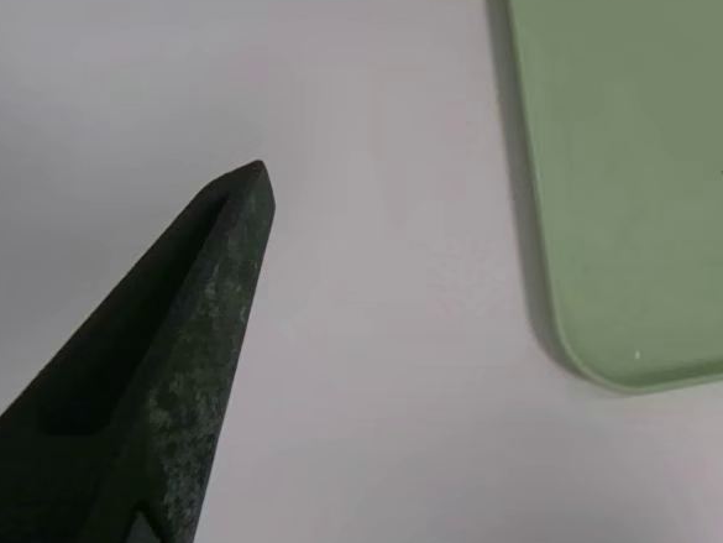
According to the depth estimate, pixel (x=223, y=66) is 327 mm from the camera.
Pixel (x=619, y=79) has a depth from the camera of 328 mm.
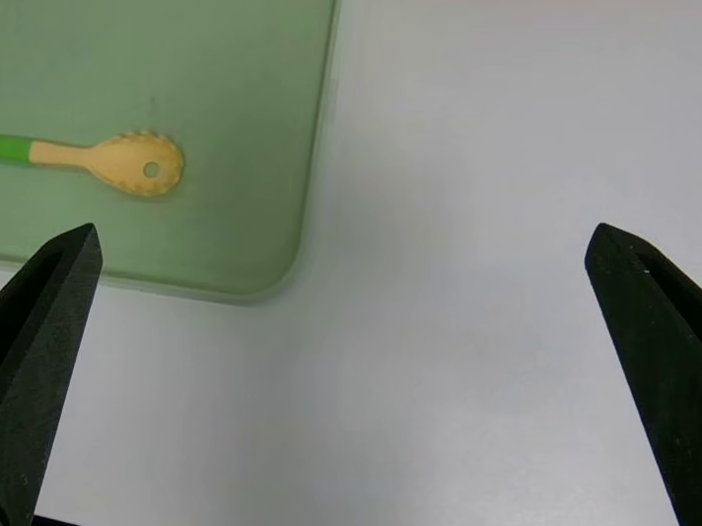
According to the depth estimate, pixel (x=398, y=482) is 343 mm from the camera.
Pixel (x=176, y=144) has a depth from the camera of 380 mm.
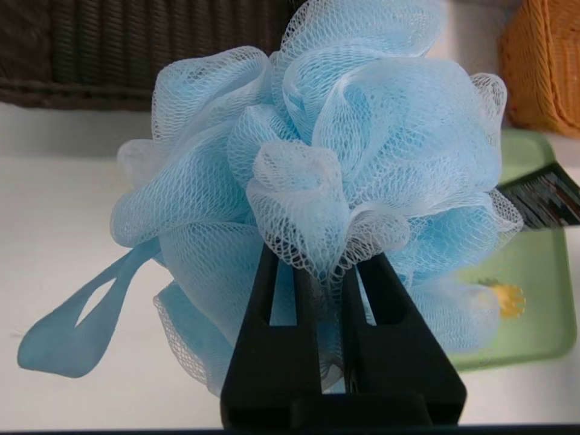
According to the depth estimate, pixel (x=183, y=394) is 344 mm from the camera.
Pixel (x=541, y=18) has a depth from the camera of 402 mm.
